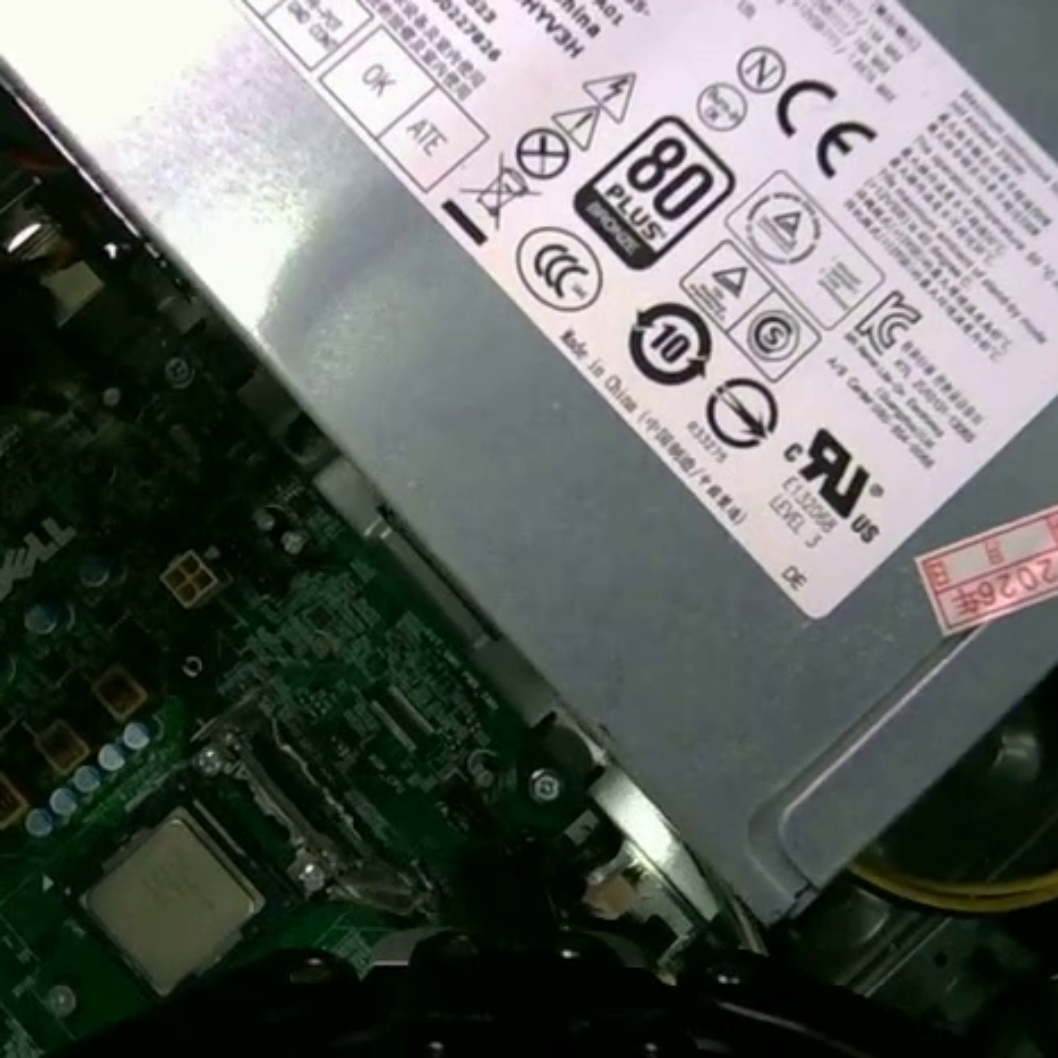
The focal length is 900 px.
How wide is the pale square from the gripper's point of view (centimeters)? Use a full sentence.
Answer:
The width across the pale square works out to 3.1 centimetres.
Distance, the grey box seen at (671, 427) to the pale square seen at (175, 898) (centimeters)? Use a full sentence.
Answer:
The pale square lies at a distance from the grey box of about 17.9 centimetres.
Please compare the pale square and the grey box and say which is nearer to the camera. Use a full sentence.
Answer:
Of the pale square and the grey box, the shallower in depth is the grey box.
